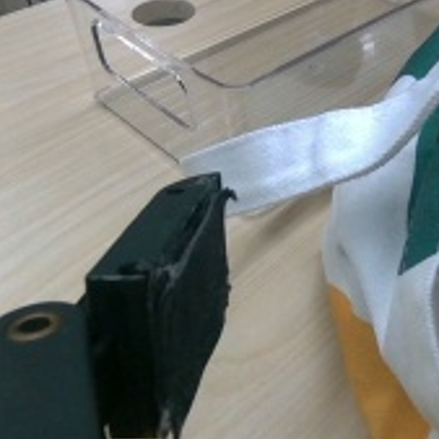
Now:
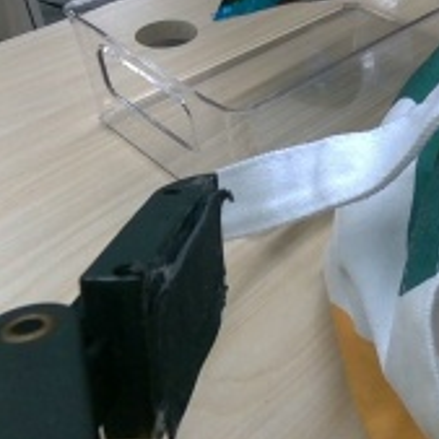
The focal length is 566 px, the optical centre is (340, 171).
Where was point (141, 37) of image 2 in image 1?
[138, 16]
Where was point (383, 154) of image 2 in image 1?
[383, 130]
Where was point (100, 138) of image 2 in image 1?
[94, 117]
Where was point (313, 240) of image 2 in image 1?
[311, 220]
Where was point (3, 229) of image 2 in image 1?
out of view
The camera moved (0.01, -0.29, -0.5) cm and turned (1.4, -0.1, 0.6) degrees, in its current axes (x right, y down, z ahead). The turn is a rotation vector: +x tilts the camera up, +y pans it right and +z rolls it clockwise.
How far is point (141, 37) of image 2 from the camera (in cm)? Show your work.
In image 1: (138, 16)
Lens distortion: small
With the camera's turn undone = (138, 16) rotated by (-1.4, 0.1, -0.6) degrees = (139, 33)
Disparity in y = 33 - 37 = -4 px, too small to triangulate
Depth: about 44.8 cm
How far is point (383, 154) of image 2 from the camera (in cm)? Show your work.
In image 1: (383, 130)
Lens distortion: small
With the camera's turn undone = (383, 130) rotated by (-1.4, 0.1, -0.6) degrees = (384, 143)
Disparity in y = 143 - 154 = -11 px
Pixels from centre = 143 - 171 = -28 px
Depth = (focal length * move down - pixels from centre * move ahead) / disparity = (566 * (-0.29) - (-28) * (-0.5)) / (-11) = (-164.14 - 14) / (-11) = -178.14 / (-11) = 16.2 cm
